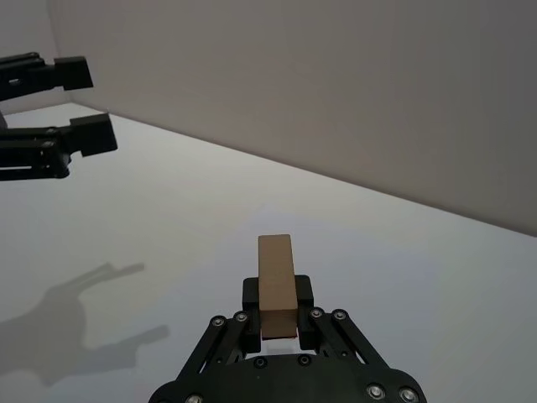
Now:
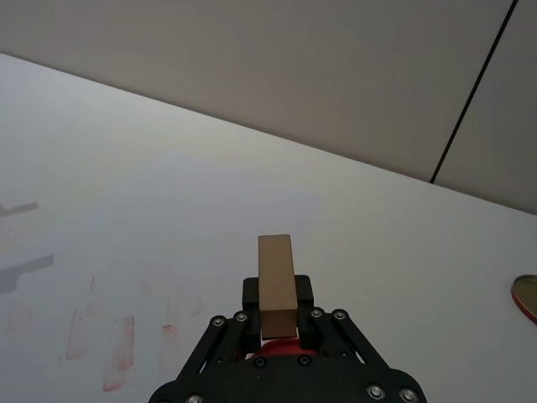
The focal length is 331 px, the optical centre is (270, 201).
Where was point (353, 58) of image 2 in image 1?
[452, 116]
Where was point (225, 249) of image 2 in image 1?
hidden
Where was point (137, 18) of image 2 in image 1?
[222, 80]
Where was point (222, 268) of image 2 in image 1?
hidden
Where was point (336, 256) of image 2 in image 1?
[463, 347]
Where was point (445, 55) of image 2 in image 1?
out of view
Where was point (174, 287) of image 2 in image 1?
hidden
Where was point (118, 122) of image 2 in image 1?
[205, 181]
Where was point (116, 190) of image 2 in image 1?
[212, 257]
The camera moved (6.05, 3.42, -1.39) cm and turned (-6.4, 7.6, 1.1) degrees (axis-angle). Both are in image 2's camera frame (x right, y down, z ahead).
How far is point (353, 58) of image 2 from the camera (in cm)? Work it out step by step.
In image 1: (452, 116)
Lens distortion: small
Corrected for the turn = (452, 116) rotated by (6.4, -7.6, -1.1) degrees = (402, 79)
Disparity in x = 402 - 353 = 49 px
Pixels from centre = 402 - 270 = 132 px
Depth = (focal length * move right - pixels from centre * move ahead) / disparity = (331 * 6.05 - 132 * (-1.39)) / 49 = (2002.55 - (-183.48)) / 49 = 2186.03 / 49 = 44.6 cm
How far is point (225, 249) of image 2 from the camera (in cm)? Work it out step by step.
In image 1: hidden, so can't triangulate
Estimated depth ~ 30.4 cm
